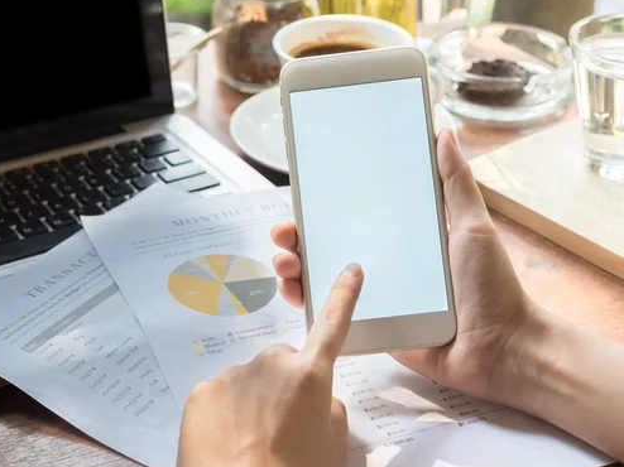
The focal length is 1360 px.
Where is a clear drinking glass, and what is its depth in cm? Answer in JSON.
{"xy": [601, 91], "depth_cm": 81.1}
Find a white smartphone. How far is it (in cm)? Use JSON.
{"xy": [369, 193], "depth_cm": 68.7}
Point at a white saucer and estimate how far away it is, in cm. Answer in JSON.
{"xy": [270, 131], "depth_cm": 89.4}
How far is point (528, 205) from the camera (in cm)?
79.3
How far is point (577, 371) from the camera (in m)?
0.657
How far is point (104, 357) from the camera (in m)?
0.699
